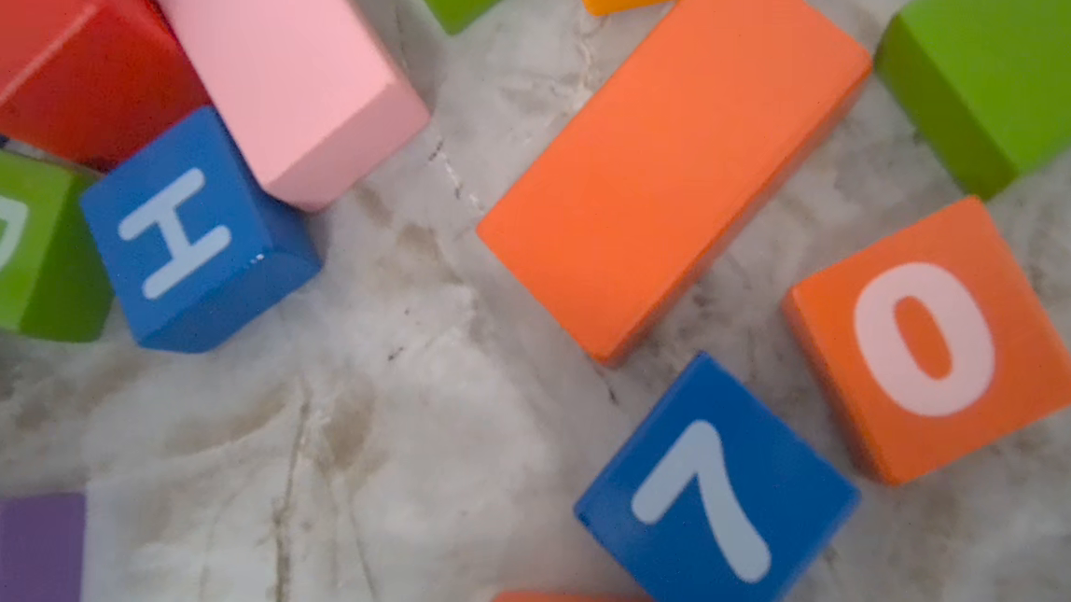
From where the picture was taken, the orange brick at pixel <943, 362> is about 85 mm away.
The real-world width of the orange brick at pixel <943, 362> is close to 30 mm.
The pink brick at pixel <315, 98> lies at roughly 106 mm from the camera.
